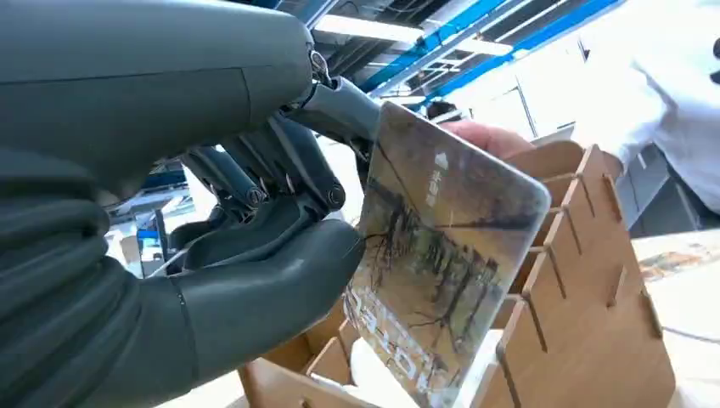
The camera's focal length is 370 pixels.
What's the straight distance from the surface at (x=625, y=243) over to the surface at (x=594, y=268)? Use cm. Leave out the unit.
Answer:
3.8
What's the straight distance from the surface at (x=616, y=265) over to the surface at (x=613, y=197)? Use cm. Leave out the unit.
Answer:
3.5
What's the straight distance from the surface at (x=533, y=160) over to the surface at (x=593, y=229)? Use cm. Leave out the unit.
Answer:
5.7
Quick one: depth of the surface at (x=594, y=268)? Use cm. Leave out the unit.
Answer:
17.0
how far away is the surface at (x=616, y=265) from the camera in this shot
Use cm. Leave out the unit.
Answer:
18.3
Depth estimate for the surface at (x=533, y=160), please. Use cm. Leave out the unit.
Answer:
21.5
